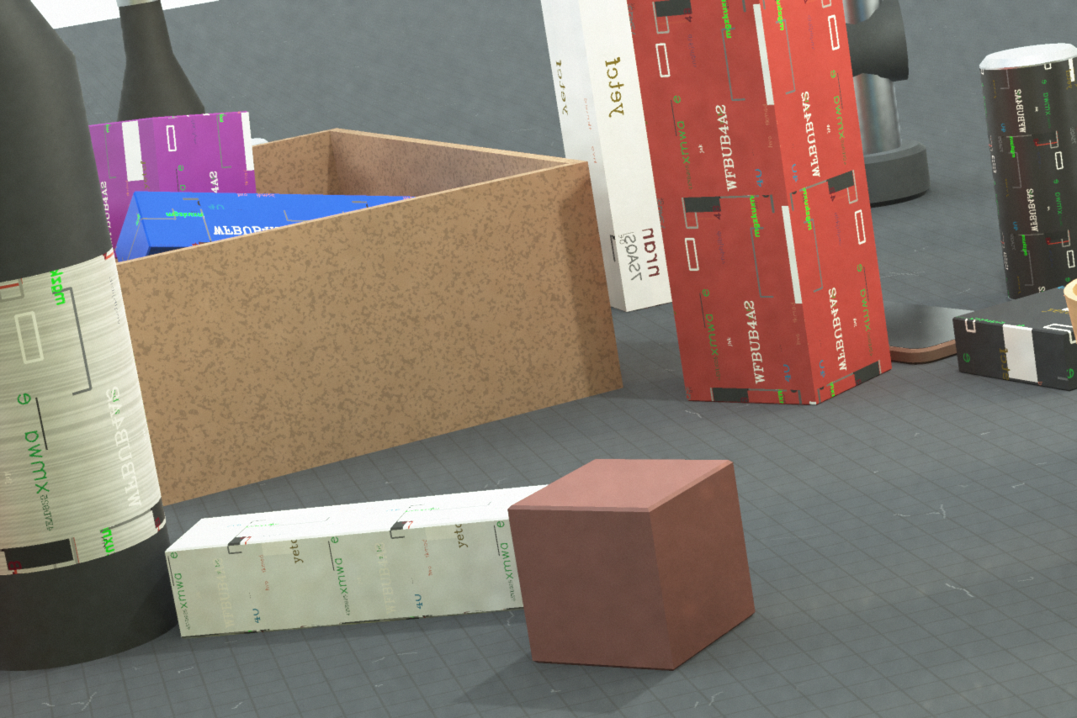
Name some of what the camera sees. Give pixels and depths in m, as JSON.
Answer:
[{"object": "can", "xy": [1034, 162], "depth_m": 1.368}, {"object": "cube", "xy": [632, 562], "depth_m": 0.912}]

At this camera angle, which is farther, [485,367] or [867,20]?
[867,20]

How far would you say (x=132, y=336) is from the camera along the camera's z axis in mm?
1254

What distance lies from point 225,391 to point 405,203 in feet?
0.424

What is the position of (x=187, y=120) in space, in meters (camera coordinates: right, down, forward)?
(-0.196, -0.133, 1.463)

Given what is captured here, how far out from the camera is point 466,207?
1316 mm

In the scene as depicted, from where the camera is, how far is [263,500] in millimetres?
1250

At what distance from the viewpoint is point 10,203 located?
3.289 ft

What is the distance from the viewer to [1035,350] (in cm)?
122.3

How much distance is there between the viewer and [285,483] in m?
1.278

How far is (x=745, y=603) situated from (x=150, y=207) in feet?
1.683

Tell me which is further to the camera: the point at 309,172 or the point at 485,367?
the point at 309,172

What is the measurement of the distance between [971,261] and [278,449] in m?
0.471

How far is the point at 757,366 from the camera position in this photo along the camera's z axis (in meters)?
1.276

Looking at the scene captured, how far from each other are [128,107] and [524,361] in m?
0.522

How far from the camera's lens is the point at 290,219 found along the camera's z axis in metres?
1.384

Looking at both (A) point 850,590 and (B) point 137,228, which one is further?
(B) point 137,228

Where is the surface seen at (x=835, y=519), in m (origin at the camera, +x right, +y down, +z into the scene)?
(0.121, 0.065, 1.067)
